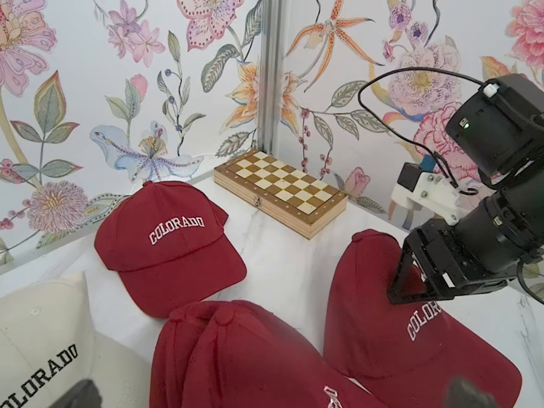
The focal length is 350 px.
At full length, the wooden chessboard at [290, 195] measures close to 0.243 meters.
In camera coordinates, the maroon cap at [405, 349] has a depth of 0.363 meters.
